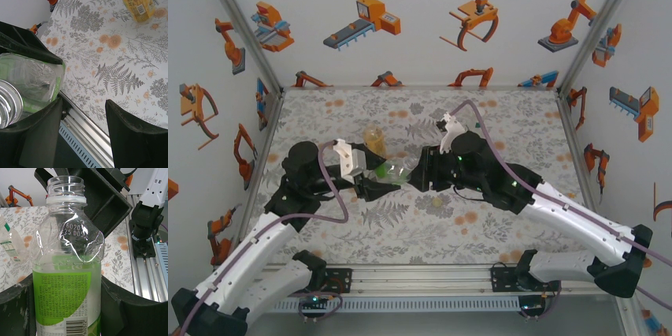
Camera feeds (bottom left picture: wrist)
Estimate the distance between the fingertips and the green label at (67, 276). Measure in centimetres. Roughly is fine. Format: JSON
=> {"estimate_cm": 6}
